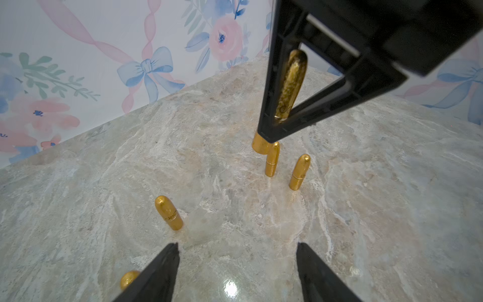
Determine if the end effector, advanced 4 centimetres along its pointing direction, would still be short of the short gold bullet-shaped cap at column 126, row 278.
No.
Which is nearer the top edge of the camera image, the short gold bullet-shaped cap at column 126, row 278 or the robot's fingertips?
The robot's fingertips.
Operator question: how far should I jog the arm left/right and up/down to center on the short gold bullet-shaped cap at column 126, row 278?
10.1 centimetres to the left; 7.6 centimetres down.
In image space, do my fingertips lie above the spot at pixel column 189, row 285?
Yes.
